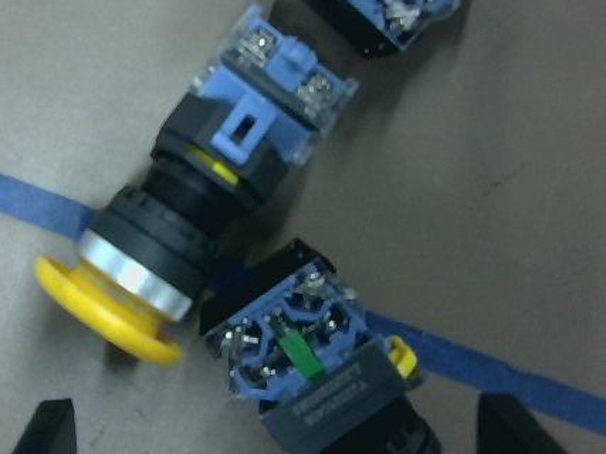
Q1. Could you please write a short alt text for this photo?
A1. Push-button switches with blue and black bodies lie on a grey surface crossed by a blue stripe.

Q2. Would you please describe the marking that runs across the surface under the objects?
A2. A straight blue stripe runs diagonally across the grey surface.

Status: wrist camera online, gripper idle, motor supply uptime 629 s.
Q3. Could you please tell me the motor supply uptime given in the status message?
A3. 629 s

Q4. fingertips to the point seen at x=186, y=216, full move in tool frame pls
A4. 1.9 centimeters to the left / 5.1 centimeters up / 1.6 centimeters back.

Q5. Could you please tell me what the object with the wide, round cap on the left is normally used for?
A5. It is a push-button switch, normally pressed by hand to control a machine or an electrical circuit.

